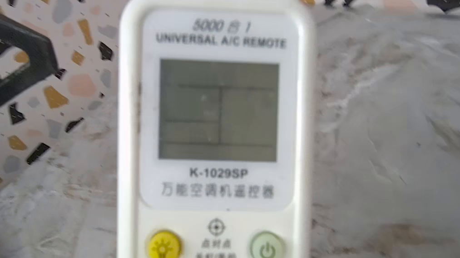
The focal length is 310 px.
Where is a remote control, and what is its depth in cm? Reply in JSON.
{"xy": [216, 73], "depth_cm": 6.8}
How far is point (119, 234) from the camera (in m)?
0.068
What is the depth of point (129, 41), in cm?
6.7
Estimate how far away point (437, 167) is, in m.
0.312
